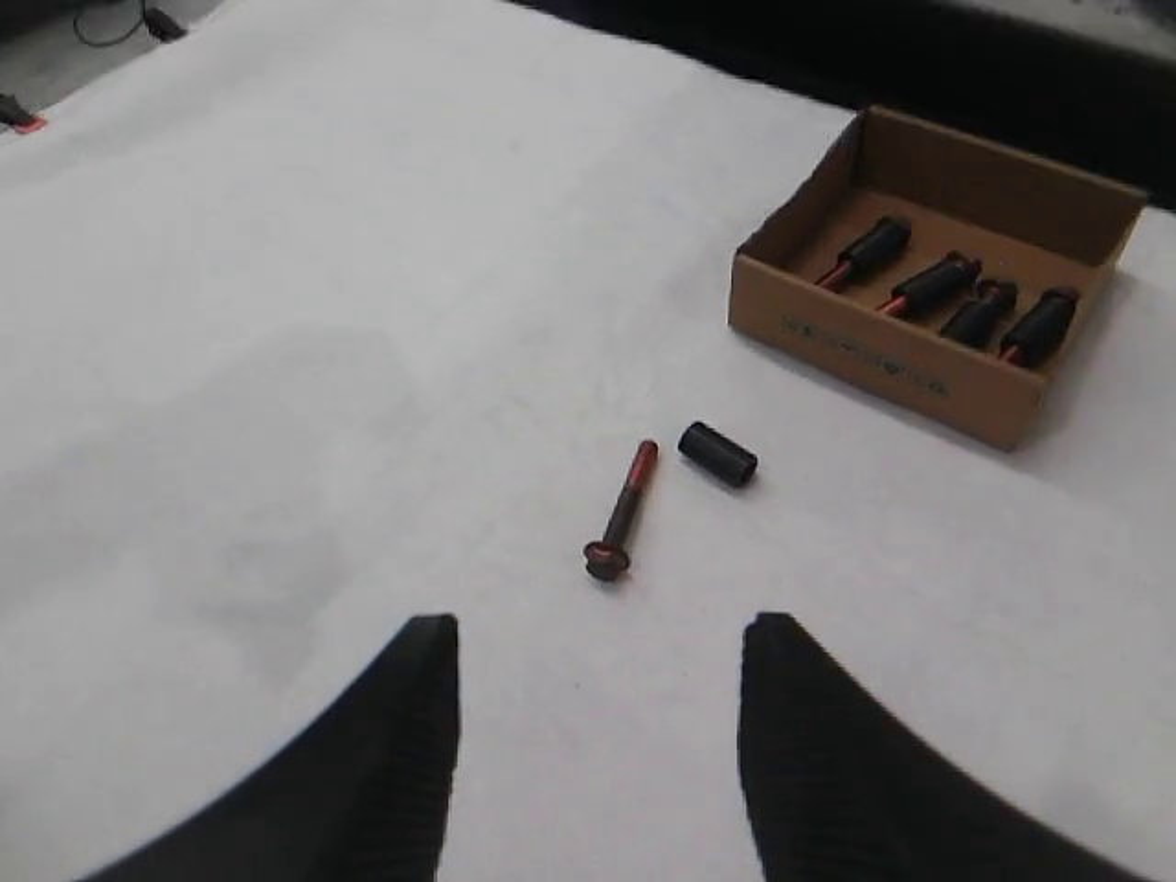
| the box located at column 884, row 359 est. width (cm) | 14.8 |
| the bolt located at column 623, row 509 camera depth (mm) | 376 |
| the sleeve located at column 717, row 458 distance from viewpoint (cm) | 38.6 |
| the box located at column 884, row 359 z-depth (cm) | 40.3 |
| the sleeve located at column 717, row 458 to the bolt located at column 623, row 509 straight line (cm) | 4.7 |
